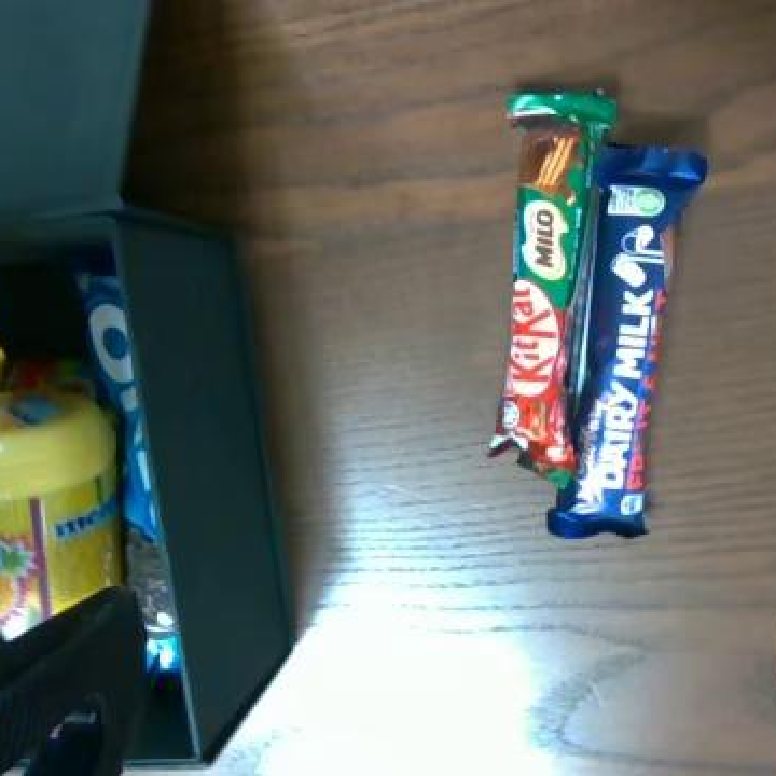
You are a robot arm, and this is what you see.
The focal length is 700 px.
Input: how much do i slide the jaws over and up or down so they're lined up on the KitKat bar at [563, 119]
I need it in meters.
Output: right: 0.037, then up: 0.054
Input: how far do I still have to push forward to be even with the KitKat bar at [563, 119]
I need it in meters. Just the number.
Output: 0.192
